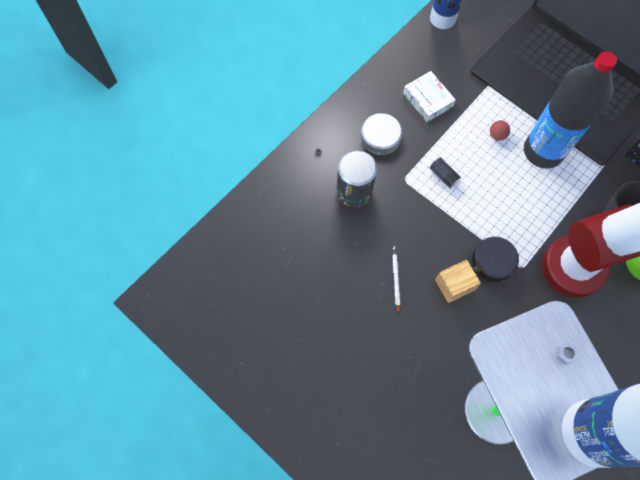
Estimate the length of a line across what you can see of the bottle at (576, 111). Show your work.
Actual size ≈ 8.3 cm
Endpoints: (554, 95), (591, 122)
Apparent size = √((591 - 554)² + (122 - 95)²) = 46 px
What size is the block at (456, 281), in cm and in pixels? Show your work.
Actual size ≈ 6.7 cm
Endpoints: (441, 289), (473, 273)
Apparent size = √((473 - 441)² + (289 - 273)²) = 36 px
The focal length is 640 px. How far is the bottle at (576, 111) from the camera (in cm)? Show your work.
Depth = focal length · actual size / apparent size = 640 · 8.3 / 46 = 115.5 cm
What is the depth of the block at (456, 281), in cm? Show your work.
Depth = focal length · actual size / apparent size = 640 · 6.7 / 36 = 119.1 cm
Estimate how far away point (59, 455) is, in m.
1.888
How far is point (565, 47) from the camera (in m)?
1.419
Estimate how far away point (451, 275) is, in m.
1.192
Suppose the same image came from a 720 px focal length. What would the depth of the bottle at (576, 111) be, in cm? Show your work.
Depth = focal length · actual size / apparent size = 720 · 8.3 / 46 = 129.9 cm
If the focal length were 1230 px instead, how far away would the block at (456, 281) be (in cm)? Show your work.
Depth = focal length · actual size / apparent size = 1230 · 6.7 / 36 = 228.9 cm
